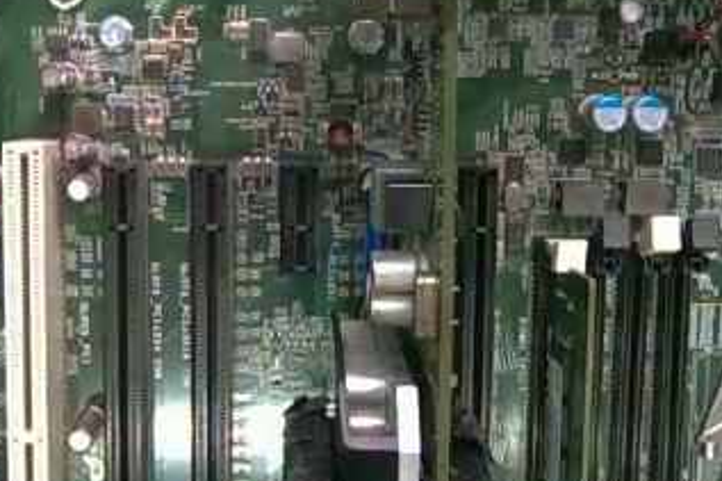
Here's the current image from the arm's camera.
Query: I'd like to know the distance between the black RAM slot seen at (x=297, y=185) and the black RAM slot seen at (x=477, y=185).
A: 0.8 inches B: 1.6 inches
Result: B
